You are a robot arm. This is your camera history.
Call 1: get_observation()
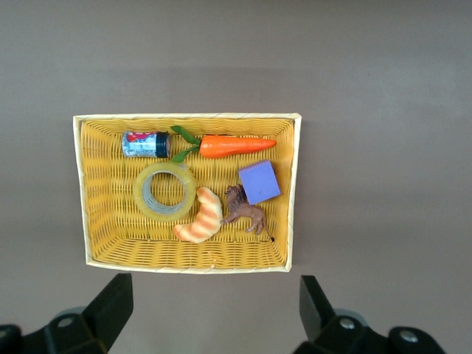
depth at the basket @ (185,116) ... 48.1 cm
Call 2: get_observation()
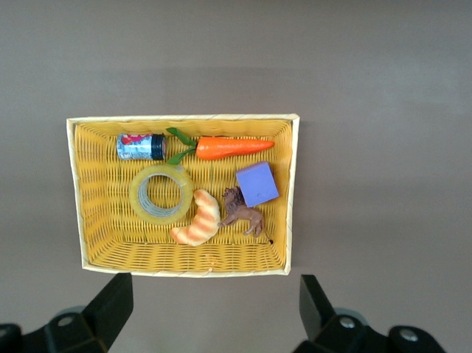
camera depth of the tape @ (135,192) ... 50.7 cm
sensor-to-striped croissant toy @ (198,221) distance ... 53.5 cm
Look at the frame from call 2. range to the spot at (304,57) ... 51.9 cm
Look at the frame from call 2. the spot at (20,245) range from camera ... 58.1 cm
